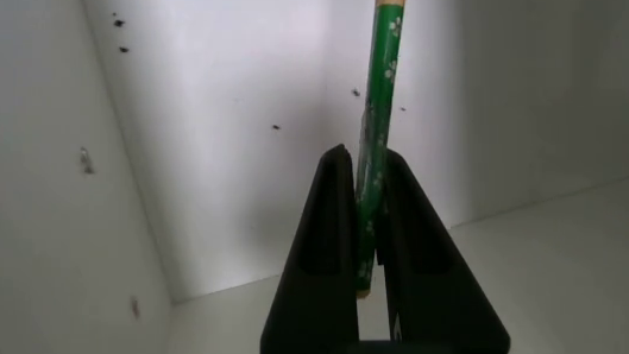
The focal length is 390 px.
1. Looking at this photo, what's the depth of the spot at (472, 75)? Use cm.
23.7 centimetres
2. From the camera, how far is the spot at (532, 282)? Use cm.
20.2 centimetres
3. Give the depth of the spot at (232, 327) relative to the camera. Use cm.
21.8 centimetres
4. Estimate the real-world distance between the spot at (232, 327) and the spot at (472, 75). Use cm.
20.7 centimetres
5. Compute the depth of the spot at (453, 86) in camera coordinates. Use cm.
23.6 centimetres
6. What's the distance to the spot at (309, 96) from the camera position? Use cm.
21.9 centimetres
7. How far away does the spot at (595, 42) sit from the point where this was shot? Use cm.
23.9 centimetres
